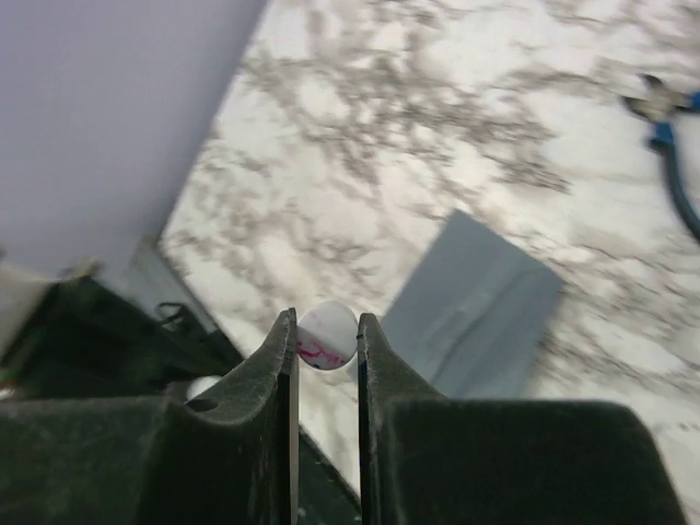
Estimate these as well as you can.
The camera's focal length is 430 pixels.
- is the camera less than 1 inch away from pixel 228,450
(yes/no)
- no
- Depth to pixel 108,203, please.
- Pixel 108,203 sits about 28.4 inches away.
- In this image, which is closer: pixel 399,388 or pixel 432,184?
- Pixel 399,388, I think.
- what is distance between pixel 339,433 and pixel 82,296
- Somewhere around 13.5 inches.
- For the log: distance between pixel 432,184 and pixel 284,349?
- That's roughly 15.1 inches.
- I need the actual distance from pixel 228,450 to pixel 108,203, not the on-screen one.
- Approximately 31.3 inches.
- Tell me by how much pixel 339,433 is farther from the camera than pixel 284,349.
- About 15.1 inches further away.
